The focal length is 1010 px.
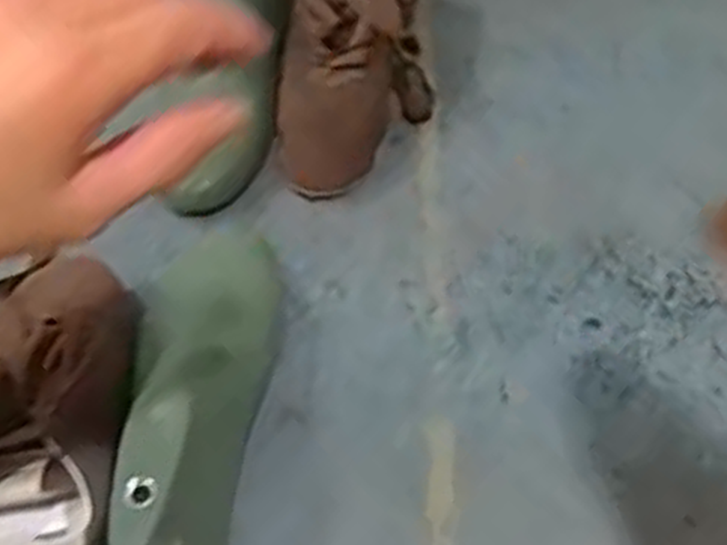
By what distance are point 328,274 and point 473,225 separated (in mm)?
105

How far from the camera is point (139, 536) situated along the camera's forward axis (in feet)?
1.600

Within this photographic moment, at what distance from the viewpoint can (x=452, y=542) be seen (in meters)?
0.549

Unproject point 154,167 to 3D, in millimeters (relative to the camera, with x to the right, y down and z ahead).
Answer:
(-63, -32, 309)

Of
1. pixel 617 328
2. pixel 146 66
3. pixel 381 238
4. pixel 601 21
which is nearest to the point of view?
pixel 146 66

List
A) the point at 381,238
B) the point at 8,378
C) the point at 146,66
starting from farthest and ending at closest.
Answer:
1. the point at 381,238
2. the point at 8,378
3. the point at 146,66

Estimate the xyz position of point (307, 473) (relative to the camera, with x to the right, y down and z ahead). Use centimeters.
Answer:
(-3.2, 11.6, 58.6)

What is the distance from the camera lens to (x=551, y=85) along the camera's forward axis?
0.771 m

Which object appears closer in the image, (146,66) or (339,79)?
(146,66)

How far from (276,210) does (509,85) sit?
0.690 feet

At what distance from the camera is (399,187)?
2.351 ft

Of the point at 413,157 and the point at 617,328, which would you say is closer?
the point at 617,328

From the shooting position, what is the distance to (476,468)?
0.576 meters

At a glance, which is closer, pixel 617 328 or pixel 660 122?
pixel 617 328

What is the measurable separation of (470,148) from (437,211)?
6.4 cm

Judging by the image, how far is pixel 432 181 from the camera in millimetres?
719

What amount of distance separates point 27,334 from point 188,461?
0.139 meters

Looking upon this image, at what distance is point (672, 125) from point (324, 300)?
0.278m

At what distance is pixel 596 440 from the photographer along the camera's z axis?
0.580 metres

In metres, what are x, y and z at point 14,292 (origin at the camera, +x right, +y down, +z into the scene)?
(-0.216, 0.013, 0.630)

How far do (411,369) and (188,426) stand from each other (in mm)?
167

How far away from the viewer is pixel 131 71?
0.946 feet

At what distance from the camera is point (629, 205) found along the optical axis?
68.3cm
